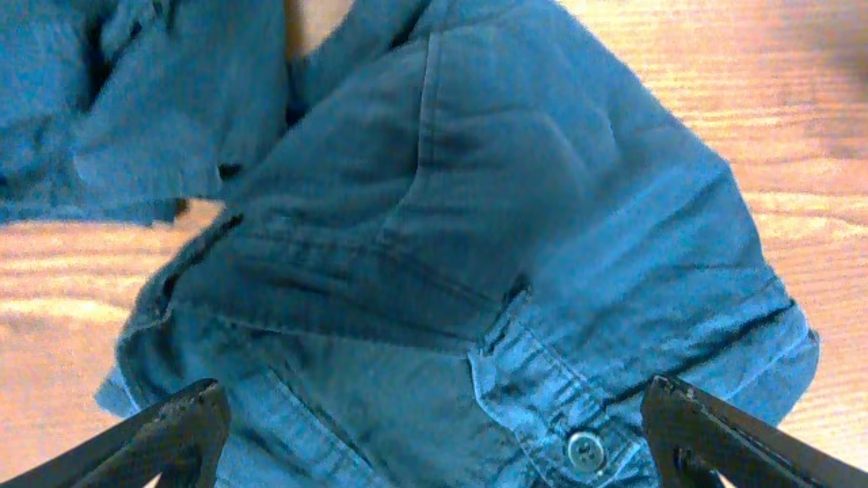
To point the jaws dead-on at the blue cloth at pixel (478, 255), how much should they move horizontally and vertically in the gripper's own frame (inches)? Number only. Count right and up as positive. 0.8, -0.8
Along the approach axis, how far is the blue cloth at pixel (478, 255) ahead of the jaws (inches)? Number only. 4.3
